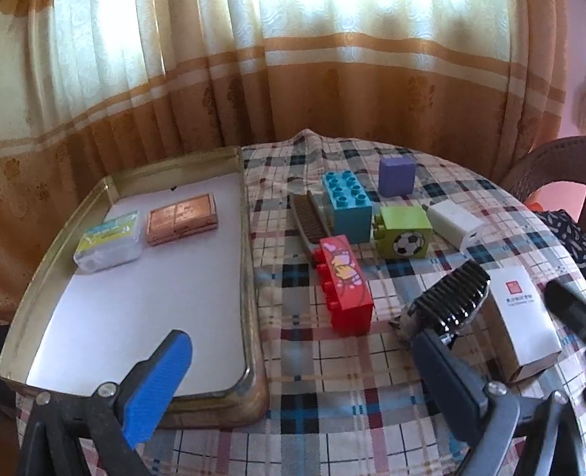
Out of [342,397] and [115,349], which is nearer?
[342,397]

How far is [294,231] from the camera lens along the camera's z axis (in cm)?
24.7

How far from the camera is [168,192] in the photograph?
315mm

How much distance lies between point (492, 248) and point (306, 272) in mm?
172

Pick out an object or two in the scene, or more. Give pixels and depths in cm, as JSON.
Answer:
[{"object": "grey comb", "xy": [309, 220], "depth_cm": 23.6}, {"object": "white charger", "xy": [456, 222], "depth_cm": 20.2}, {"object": "black comb", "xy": [451, 296], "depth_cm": 12.2}, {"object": "blue brick", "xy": [347, 202], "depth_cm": 20.5}, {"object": "copper box", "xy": [183, 220], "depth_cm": 23.7}, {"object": "metal tray", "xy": [246, 263], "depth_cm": 15.2}]

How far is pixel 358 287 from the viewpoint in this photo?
0.493ft

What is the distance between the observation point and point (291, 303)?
0.18 m

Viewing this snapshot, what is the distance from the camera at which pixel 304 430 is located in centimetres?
11.4

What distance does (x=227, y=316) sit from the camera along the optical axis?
6.70 inches

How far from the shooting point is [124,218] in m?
0.23

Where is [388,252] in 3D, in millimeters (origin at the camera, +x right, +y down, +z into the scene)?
(75, 11, 202)

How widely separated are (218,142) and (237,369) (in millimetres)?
636

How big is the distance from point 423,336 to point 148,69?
811 mm

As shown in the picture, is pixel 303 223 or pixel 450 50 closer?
pixel 303 223

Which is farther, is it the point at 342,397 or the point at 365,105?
the point at 365,105

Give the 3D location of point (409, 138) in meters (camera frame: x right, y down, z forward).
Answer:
(0.236, -0.208, 0.486)

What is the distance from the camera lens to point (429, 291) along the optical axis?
128mm

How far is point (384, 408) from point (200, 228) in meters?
0.21
